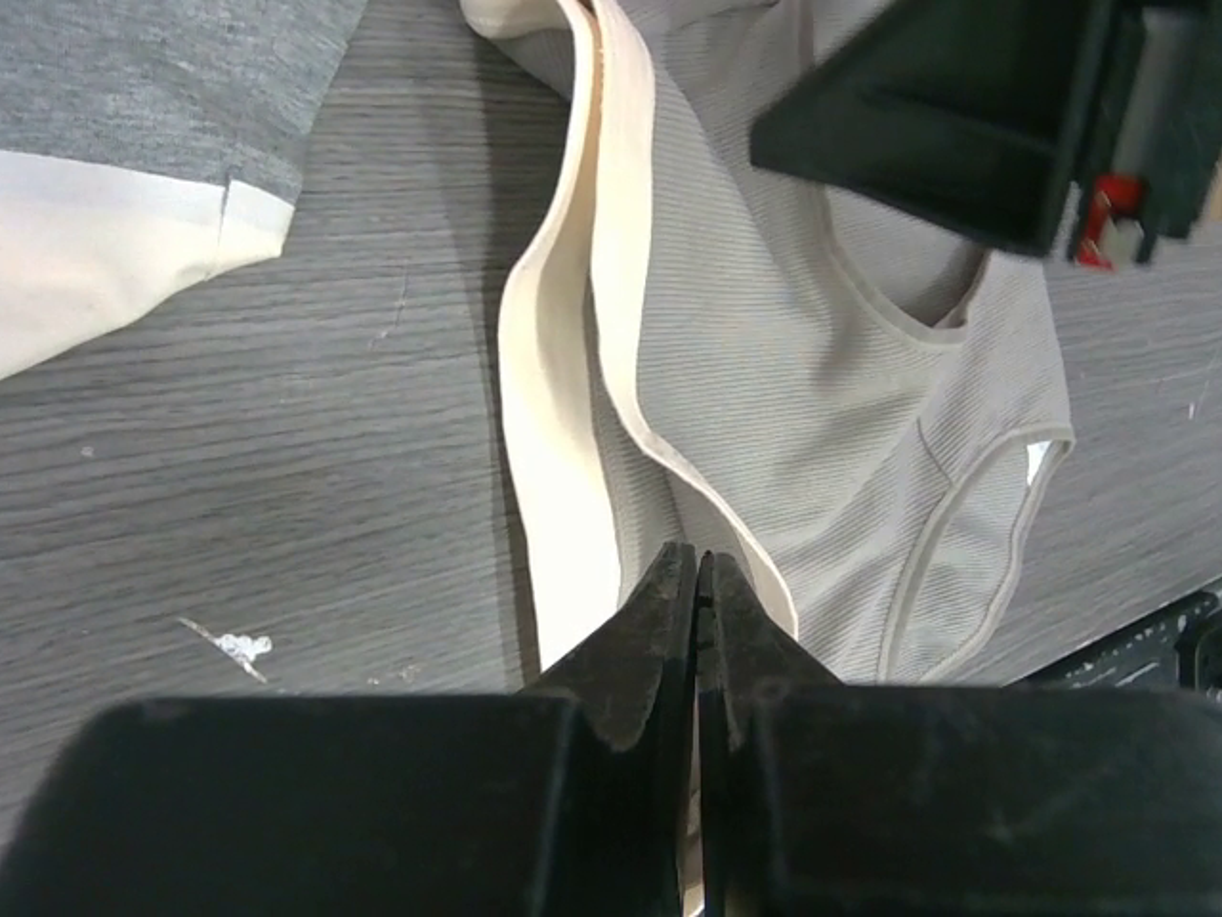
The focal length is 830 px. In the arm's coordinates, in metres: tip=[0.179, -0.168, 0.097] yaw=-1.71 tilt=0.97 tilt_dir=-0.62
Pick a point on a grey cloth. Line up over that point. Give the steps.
Grey cloth: at (168, 90)
Spot straight below the gripper: (522, 519)
Offset right in the image ~ -0.076 m
Offset up in the image ~ 0.091 m
Image right, in the arm's axes = (cos(yaw), sin(yaw)) = (cos(-1.71), sin(-1.71)) = (-0.139, -0.990)
Image up, in the arm's axes = (-sin(yaw), cos(yaw)) = (0.990, -0.139)
Move = offset right * image right + offset up * image up = -0.076 * (-0.139, -0.990) + 0.091 * (0.990, -0.139) = (0.101, 0.063) m
Goal = tip + move = (0.179, -0.168) + (0.101, 0.063) = (0.280, -0.105) m
Distance to move = sqrt(0.101**2 + 0.063**2) = 0.119 m
Lined up to begin with (within 0.02 m)? 0.119 >= 0.02, so no
